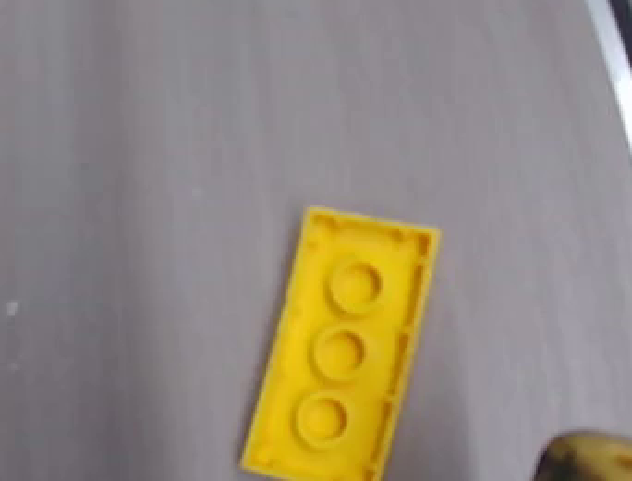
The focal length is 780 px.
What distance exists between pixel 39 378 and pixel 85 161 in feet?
0.204

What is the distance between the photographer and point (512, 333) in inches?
7.14

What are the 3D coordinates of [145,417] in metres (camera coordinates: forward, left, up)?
(0.192, 0.042, -0.046)

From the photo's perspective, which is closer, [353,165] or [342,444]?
[342,444]

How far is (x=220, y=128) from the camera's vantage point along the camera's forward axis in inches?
8.00

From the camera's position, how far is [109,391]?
0.195m

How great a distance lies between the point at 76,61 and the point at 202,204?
2.37 inches

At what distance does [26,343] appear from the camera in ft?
0.658

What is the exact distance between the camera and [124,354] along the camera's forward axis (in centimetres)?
19.6

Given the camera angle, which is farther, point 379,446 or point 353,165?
point 353,165

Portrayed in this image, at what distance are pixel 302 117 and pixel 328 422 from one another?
3.08 inches

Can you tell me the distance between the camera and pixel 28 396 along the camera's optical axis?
0.198m

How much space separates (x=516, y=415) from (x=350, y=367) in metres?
0.043

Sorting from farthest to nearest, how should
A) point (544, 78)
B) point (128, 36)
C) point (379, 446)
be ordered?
point (128, 36) > point (544, 78) > point (379, 446)

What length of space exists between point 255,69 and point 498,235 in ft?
0.256

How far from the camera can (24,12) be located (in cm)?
22.1

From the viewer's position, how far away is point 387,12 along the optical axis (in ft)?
0.661

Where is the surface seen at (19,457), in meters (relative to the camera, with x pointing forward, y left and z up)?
(0.195, 0.079, -0.062)

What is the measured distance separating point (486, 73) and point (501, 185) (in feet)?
0.098

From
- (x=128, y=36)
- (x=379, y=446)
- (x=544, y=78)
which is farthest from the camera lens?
(x=128, y=36)

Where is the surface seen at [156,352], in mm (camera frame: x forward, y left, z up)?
(195, 40, -29)

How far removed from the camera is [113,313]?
0.198m
